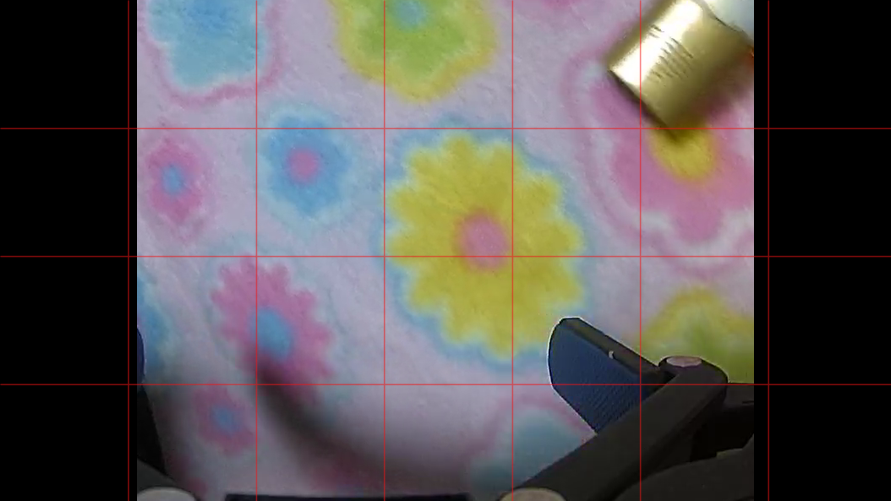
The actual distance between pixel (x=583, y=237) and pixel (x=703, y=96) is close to 51mm.
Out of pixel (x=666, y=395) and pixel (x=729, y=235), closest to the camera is pixel (x=666, y=395).
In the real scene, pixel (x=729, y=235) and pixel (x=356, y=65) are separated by 120mm, point to point.
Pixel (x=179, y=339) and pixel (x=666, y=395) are 161mm apart.
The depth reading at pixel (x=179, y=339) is 194mm.
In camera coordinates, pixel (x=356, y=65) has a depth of 179mm.
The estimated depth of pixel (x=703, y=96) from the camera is 159mm.
